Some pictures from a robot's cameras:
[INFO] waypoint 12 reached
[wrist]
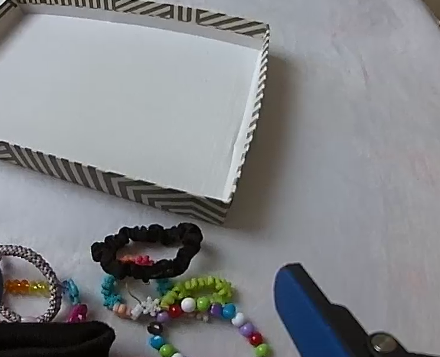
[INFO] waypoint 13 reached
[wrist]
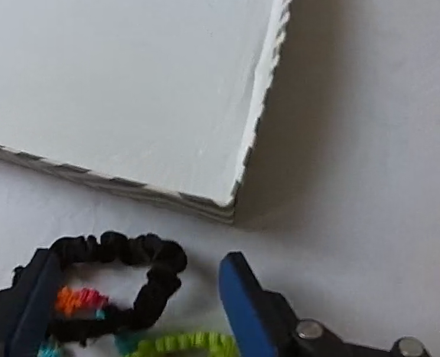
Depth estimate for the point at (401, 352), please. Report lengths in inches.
2.9
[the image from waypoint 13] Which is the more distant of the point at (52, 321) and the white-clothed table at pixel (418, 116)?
white-clothed table at pixel (418, 116)
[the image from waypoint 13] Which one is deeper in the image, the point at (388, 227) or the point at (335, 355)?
point at (388, 227)
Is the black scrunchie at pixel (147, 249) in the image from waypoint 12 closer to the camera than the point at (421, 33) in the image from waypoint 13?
No
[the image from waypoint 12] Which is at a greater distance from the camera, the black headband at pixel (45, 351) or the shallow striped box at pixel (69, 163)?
shallow striped box
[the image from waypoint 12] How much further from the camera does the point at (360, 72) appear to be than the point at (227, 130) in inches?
2.9
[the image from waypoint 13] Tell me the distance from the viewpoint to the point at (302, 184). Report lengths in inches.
6.1
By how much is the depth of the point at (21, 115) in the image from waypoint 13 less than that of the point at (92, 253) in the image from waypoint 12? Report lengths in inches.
2.3
